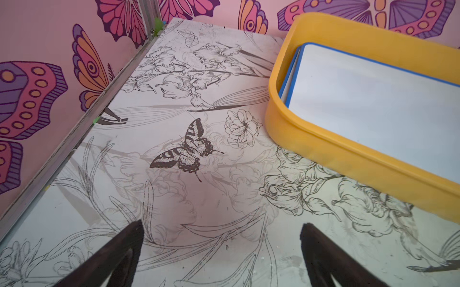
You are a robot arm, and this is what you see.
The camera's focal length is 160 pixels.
- What lateral and vertical jog brings the TCP onto the line toward the blue-edged whiteboard at (388, 108) in cm? Answer in a sentence.
- You'd go 23.4 centimeters to the right and 2.4 centimeters up.
- Ignoring left-right and up-down, how far ahead of the fingers along the gripper's axis is the blue-edged whiteboard at (388, 108) in cm? Tell me briefly.
- Roughly 15.9 centimeters ahead of the tips.
